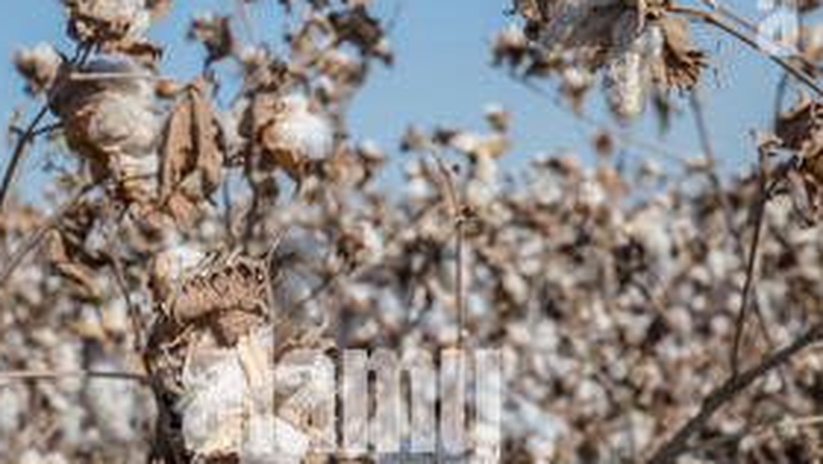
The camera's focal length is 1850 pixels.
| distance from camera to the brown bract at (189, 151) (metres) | 0.639 |
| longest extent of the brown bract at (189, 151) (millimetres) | 47 |
